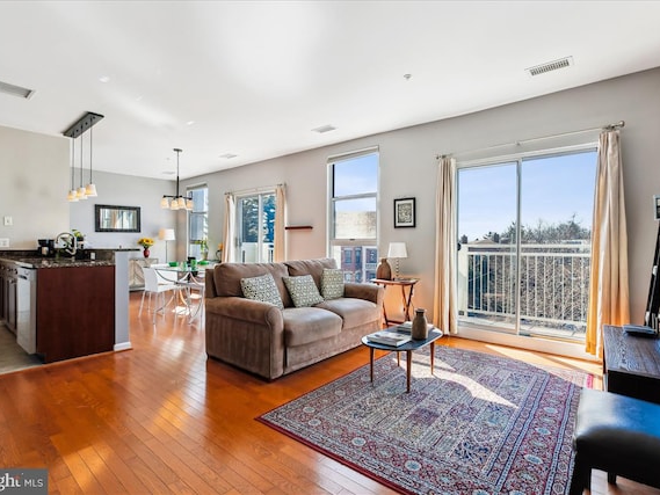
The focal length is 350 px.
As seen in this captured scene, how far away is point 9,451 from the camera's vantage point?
6.45ft

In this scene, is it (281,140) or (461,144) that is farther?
(281,140)

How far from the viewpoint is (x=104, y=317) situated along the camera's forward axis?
12.1ft

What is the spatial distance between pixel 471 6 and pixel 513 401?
110 inches

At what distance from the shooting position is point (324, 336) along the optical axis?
3247 mm

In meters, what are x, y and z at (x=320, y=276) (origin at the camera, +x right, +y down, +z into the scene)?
(-0.11, 0.35, 4.22)

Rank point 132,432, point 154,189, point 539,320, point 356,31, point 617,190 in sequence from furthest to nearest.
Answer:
point 154,189
point 539,320
point 617,190
point 356,31
point 132,432

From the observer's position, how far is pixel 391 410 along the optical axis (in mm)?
2412

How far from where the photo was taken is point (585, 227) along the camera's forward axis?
3.61 meters

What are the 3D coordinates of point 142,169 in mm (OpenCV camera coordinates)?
(-4153, -1721, 7798)

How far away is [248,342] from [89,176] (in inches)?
276

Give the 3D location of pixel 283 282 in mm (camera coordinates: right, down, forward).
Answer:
(-510, 385, 3856)

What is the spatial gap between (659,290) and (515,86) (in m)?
2.27

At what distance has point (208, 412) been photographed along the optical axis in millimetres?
2421

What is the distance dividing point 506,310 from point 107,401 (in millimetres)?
4077

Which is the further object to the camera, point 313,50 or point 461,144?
point 461,144

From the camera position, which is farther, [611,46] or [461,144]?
[461,144]

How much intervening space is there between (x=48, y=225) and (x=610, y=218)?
7.07 m

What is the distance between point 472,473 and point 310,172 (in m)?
5.01

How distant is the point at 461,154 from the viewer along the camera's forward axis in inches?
170

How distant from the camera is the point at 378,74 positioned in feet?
10.8

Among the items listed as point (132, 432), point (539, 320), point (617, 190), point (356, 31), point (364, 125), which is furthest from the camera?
point (364, 125)

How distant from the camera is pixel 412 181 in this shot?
4.74 m
